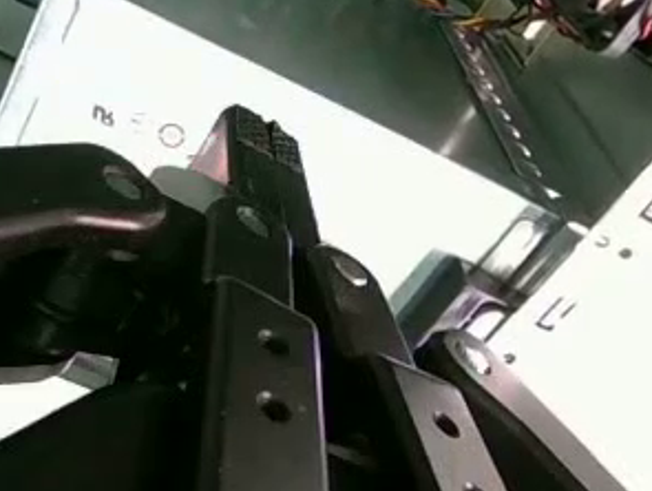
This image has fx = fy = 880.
**At what distance from the camera does point 80,155 appear (millimetres)? Just the number.**
112

**At what distance from the camera does point 608,85 appear (millimetres)? Just the number.**
266

**At what distance from the camera does point 341,339 appear (millimetres)? Just the number.**
112

**At what distance from the camera does point 405,43 appear (millimetres)? Just the number.**
285

**At what distance from the camera does point 230,348 appear (millimetres)? Just the number.**
88

